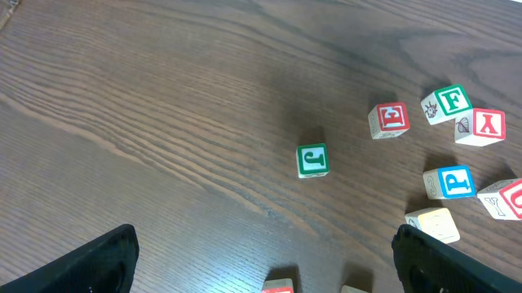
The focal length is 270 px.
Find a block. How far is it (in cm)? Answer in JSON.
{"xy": [446, 102], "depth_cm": 27.2}
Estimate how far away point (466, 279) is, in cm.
6.0
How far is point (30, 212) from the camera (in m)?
0.317
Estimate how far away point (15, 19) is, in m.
0.387
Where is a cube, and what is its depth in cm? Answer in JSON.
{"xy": [432, 220], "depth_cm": 24.8}
